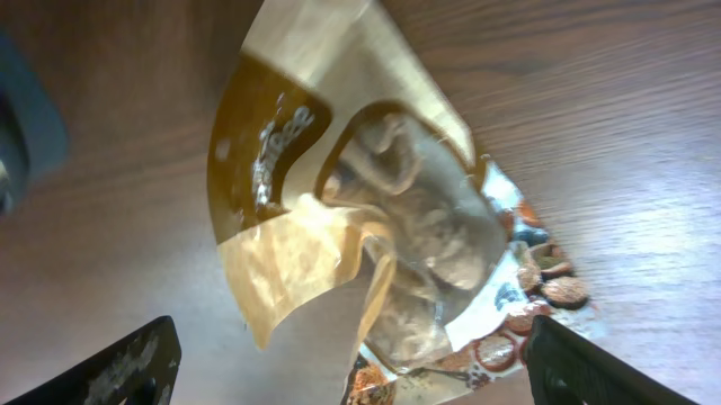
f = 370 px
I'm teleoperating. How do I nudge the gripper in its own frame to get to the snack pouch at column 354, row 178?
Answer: left 0.2 cm, then up 1.6 cm, then forward 7.2 cm
